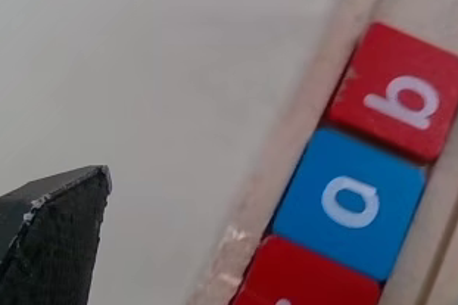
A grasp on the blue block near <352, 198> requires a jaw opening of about 3.1 centimetres.
